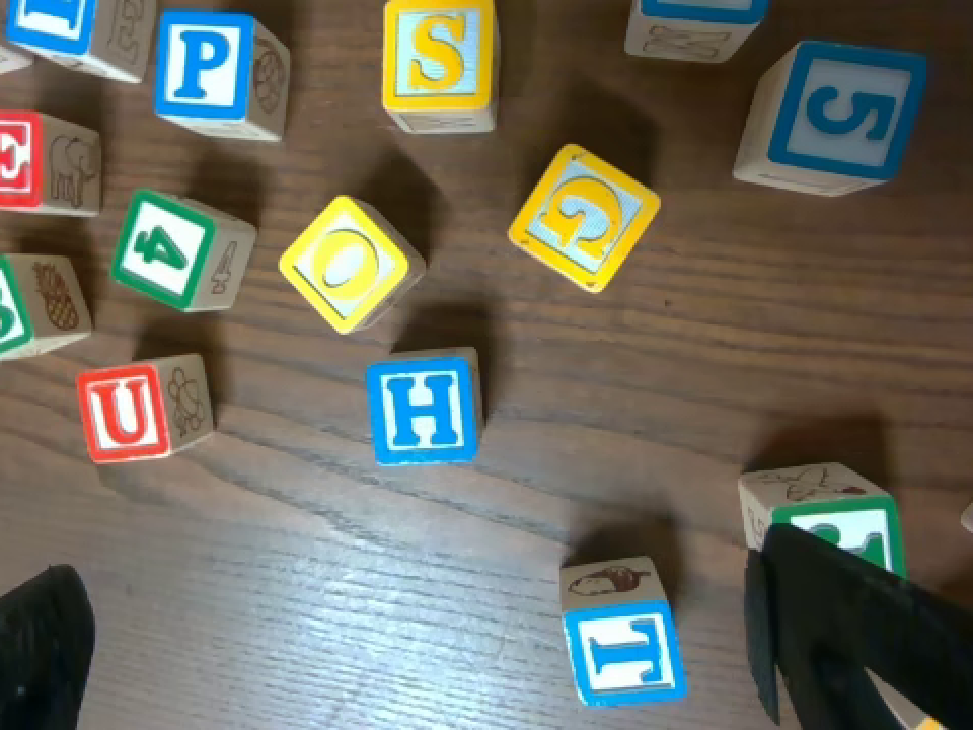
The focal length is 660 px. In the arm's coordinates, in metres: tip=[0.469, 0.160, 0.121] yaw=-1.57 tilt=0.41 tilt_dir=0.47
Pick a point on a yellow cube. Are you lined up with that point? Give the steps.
Yellow cube: pixel (590, 209)
Spot straight below the gripper: (469, 462)
Error right in the picture ≈ 0.032 m
Error up in the picture ≈ 0.070 m
Picture right, in the arm's axes = (cos(yaw), sin(yaw)) = (cos(-1.57), sin(-1.57)) = (0.001, -1.000)
Picture up, in the arm's axes = (-sin(yaw), cos(yaw)) = (1.000, 0.001)
Move = error right * picture right + error up * picture up = 0.032 * (0.001, -1.000) + 0.070 * (1.000, 0.001) = (0.070, -0.032) m
Goal = tip + move = (0.469, 0.160) + (0.070, -0.032) = (0.539, 0.128) m
Distance to move = sqrt(0.070^2 + (-0.032)^2) = 0.077 m
Lined up (within 0.02 m)? 0.077 >= 0.02, so no
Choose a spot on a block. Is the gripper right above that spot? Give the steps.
Block: pixel (351, 264)
Spot straight below the gripper: (469, 462)
Error right in the picture ≈ -0.034 m
Error up in the picture ≈ 0.057 m
Picture right, in the arm's axes = (cos(yaw), sin(yaw)) = (cos(-1.57), sin(-1.57)) = (0.001, -1.000)
Picture up, in the arm's axes = (-sin(yaw), cos(yaw)) = (1.000, 0.001)
Move = error right * picture right + error up * picture up = -0.034 * (0.001, -1.000) + 0.057 * (1.000, 0.001) = (0.057, 0.034) m
Goal = tip + move = (0.469, 0.160) + (0.057, 0.034) = (0.526, 0.194) m
Distance to move = sqrt(0.057^2 + 0.034^2) = 0.066 m
Lined up (within 0.02 m)? 0.066 >= 0.02, so no
